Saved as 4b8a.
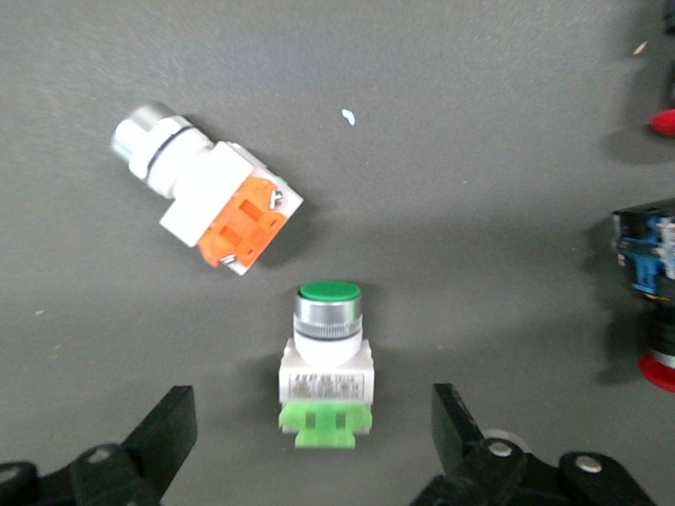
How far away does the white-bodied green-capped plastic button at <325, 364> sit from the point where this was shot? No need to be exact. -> 159 mm
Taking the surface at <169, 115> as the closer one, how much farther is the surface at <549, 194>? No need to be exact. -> 28 mm
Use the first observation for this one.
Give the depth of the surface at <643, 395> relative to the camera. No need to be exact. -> 192 mm
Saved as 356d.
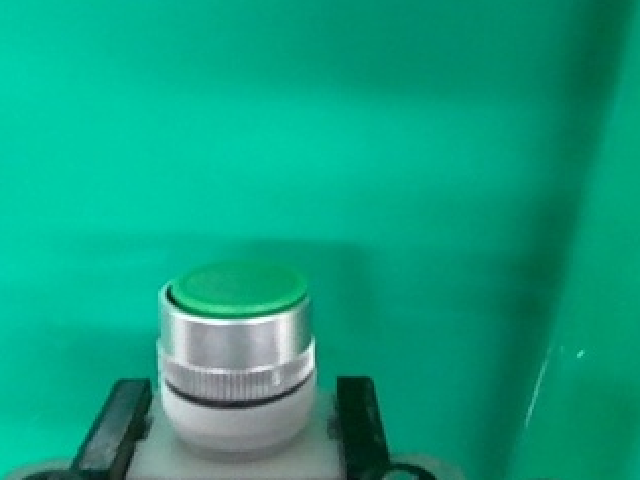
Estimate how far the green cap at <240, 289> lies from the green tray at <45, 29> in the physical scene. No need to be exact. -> 61 mm
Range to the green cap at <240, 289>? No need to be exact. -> 145 mm
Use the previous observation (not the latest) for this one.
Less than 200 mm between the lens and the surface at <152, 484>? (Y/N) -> Y
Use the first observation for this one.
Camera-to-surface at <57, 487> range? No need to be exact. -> 101 mm
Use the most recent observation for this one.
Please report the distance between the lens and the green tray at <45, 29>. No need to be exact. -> 144 mm
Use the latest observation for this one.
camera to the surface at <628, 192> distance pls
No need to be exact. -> 146 mm
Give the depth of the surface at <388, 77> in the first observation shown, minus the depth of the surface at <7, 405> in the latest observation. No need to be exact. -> -31 mm
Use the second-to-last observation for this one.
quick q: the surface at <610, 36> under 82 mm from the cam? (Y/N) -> N
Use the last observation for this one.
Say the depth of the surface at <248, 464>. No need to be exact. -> 141 mm
